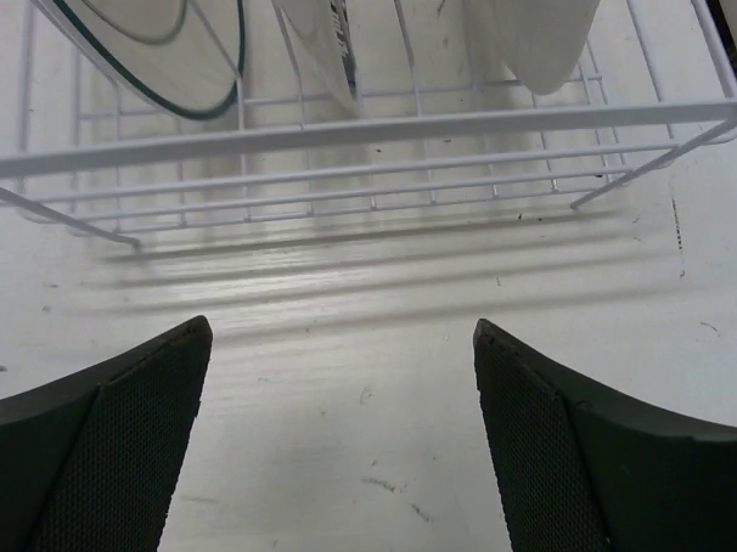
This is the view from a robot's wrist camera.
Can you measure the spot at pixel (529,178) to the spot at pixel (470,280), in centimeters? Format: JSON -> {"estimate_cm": 6.9}
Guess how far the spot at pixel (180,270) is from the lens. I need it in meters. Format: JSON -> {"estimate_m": 0.236}
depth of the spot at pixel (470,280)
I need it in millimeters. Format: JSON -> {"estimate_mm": 245}
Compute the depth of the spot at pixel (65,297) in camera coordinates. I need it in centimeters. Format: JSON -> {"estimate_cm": 22.9}
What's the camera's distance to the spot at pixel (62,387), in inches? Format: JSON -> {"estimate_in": 3.5}
